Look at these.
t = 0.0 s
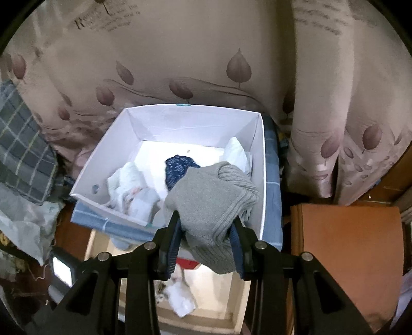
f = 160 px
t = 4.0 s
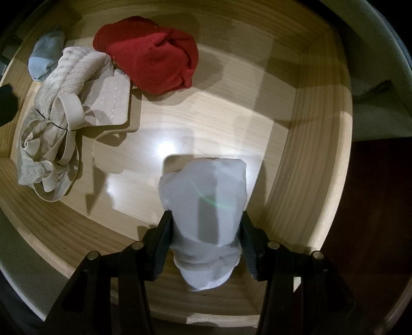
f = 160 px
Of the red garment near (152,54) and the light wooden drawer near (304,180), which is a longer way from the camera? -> The light wooden drawer
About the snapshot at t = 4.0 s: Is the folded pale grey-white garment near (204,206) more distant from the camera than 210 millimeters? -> No
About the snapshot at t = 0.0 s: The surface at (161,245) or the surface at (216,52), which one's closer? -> The surface at (161,245)
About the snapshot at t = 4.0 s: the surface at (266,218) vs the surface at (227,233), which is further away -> The surface at (266,218)
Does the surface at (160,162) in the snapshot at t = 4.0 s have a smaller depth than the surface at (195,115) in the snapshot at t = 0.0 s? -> Yes
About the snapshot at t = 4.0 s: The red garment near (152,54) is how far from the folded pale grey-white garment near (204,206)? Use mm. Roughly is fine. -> 97 millimeters
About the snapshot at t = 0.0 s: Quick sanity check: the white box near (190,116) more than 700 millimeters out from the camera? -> No
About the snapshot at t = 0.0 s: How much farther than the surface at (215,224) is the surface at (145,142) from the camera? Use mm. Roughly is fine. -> 289 millimeters
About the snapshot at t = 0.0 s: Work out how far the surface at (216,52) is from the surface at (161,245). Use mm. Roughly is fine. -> 329 millimeters
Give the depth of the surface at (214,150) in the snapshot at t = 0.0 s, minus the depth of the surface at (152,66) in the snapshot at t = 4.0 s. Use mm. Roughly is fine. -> 285 millimeters
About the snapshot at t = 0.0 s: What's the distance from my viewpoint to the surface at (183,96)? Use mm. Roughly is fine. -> 369 millimeters
